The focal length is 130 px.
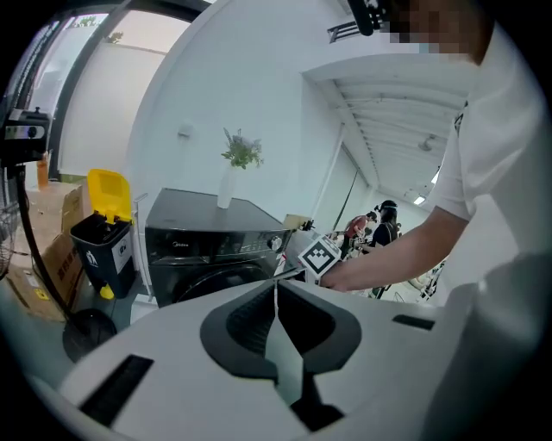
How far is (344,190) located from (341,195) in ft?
0.543

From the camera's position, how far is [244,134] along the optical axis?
99.7 centimetres

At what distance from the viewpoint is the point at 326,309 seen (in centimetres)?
6.3

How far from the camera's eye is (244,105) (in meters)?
0.873

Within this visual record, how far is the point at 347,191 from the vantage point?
3211 mm

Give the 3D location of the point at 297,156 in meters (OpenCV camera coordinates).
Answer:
(0.256, -0.778, 1.489)

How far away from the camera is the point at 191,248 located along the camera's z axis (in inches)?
14.32

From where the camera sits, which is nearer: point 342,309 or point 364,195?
point 342,309

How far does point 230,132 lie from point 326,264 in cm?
115.7

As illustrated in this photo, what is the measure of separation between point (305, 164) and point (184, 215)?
5.222 feet

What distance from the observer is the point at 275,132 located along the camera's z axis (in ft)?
3.815

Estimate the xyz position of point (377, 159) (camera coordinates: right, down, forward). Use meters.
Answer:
(2.713, -1.625, 2.825)

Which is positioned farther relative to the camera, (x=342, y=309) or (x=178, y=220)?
(x=178, y=220)

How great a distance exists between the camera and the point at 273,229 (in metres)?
0.574

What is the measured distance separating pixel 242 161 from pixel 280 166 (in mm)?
905

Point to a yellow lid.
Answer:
(109,194)

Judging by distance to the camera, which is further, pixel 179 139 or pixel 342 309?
pixel 179 139

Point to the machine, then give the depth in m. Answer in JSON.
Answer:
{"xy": [208, 242], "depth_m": 0.389}

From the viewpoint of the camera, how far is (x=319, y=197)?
211.6cm
